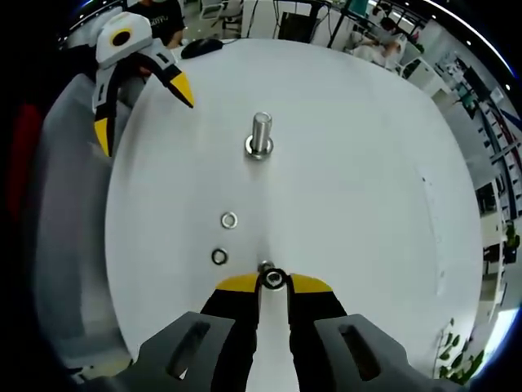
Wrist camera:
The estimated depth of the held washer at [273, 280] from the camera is 5.0 inches.
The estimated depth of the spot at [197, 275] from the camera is 6.7 inches.
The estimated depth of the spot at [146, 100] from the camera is 9.3 inches.
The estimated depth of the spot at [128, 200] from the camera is 7.2 inches.
